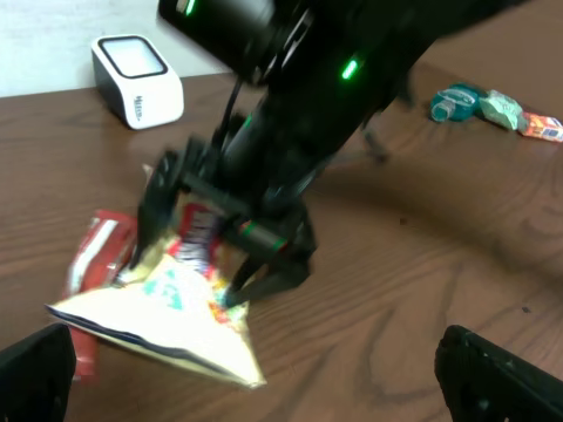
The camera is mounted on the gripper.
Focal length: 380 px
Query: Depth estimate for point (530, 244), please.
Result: 47.3 centimetres
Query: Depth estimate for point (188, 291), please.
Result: 24.3 centimetres
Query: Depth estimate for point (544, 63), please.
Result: 82.6 centimetres
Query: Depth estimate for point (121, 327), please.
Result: 21.4 centimetres
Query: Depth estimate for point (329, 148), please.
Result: 21.5 centimetres
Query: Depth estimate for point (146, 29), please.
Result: 58.0 centimetres
